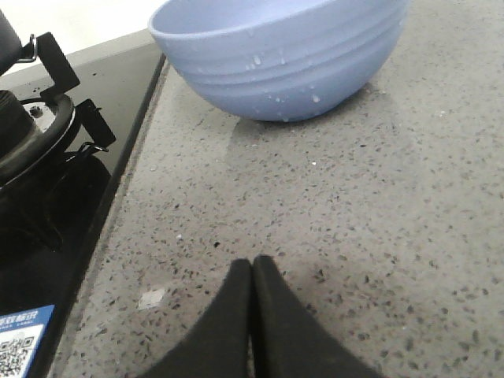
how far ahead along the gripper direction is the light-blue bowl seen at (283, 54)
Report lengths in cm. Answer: 6.8 cm
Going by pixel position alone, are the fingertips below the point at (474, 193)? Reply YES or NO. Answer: YES
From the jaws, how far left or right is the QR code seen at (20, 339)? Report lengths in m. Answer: 0.095 m left
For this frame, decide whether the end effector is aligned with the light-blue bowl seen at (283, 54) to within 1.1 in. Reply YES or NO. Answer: NO
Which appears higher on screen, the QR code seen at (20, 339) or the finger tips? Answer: the finger tips
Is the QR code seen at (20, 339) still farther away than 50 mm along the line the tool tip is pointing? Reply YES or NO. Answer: NO
